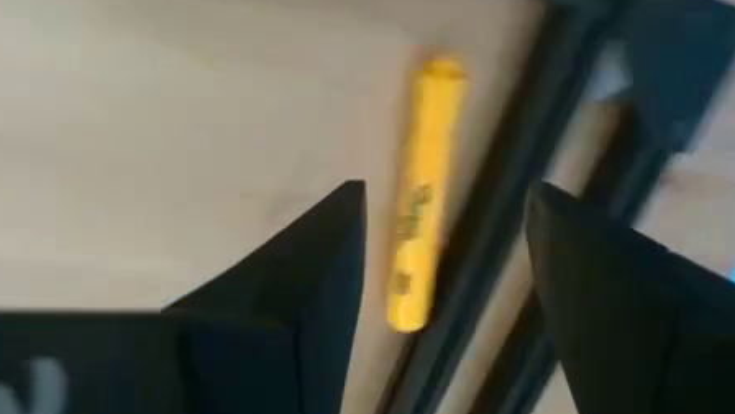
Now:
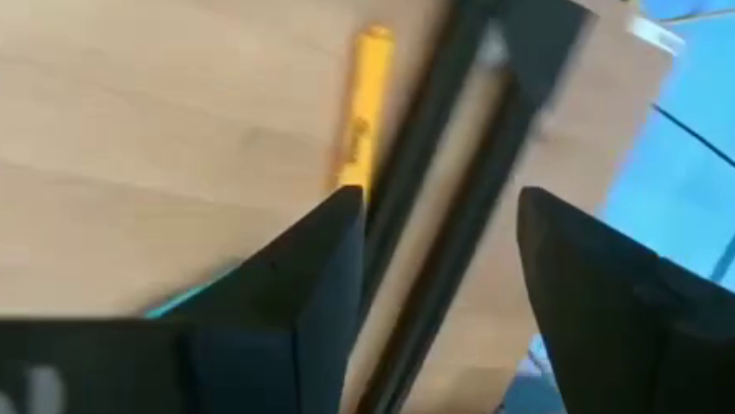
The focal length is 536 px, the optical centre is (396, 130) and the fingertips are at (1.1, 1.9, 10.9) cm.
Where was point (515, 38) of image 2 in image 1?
[641, 59]
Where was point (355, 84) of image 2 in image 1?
[412, 136]
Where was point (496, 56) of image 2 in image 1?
[612, 84]
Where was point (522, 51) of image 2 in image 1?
[651, 76]
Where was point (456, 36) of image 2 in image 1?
[553, 61]
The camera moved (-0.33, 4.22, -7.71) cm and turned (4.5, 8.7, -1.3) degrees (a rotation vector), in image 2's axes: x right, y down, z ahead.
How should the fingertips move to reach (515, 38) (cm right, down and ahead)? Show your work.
Match in image 1: (641, 59)
Lens distortion: small
Without the rotation = (641, 59) rotated by (-4.5, -8.7, 1.3) degrees = (548, 109)
Parallax in y = 109 - 38 = 71 px
Pixels from centre = 109 - 130 = -21 px
Depth = (focal length × move down - pixels from centre × move ahead) / parallax = (536 × 4.22 - (-21) × (-7.71)) / 71 = (2261.92 - 161.91) / 71 = 2100.01 / 71 = 29.6 cm
Right of the camera = (x - centre x) × depth / focal length = (515 - 396) × 29.6 / 536 = 6.6 cm
Down from the camera = (y - centre y) × depth / focal length = (38 - 130) × 29.6 / 536 = -5.1 cm
From the fingertips = (right, down, depth) - fingertips = (6.6, -5.1, 29.6) - (1.1, 1.9, 10.9) = (5.5, -7.0, 18.7) cm
Would the fingertips close on that exact spot? no
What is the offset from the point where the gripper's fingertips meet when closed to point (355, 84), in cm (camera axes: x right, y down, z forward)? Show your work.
Match in image 1: (412, 136)
Lens distortion: small
Without the rotation = (412, 136) rotated by (-4.5, -8.7, 1.3) degrees = (330, 178)
Parallax in y = 178 - 84 = 94 px
Pixels from centre = 178 - 130 = 48 px
Depth = (focal length × move down - pixels from centre × move ahead) / parallax = (536 × 4.22 - 48 × (-7.71)) / 94 = (2261.92 - (-370.08)) / 94 = 2632 / 94 = 28.0 cm
Right of the camera = (x - centre x) × depth / focal length = (355 - 396) × 28.0 / 536 = -2.1 cm
Down from the camera = (y - centre y) × depth / focal length = (84 - 130) × 28.0 / 536 = -2.4 cm
From the fingertips = (right, down, depth) - fingertips = (-2.1, -2.4, 28.0) - (1.1, 1.9, 10.9) = (-3.2, -4.3, 17.1) cm
Would the fingertips close on that exact spot? no
